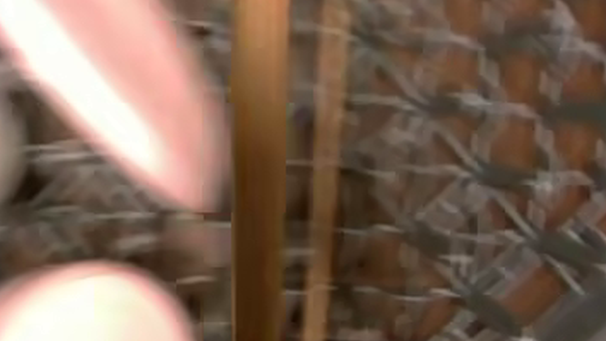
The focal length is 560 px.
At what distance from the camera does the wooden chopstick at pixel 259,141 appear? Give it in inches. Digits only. 3.1
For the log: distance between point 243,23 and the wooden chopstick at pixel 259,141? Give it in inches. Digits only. 0.6
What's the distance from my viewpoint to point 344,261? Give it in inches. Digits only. 12.1
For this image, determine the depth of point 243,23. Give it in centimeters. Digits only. 7.6
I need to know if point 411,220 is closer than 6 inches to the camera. No
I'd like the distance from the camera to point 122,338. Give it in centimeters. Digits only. 23.1
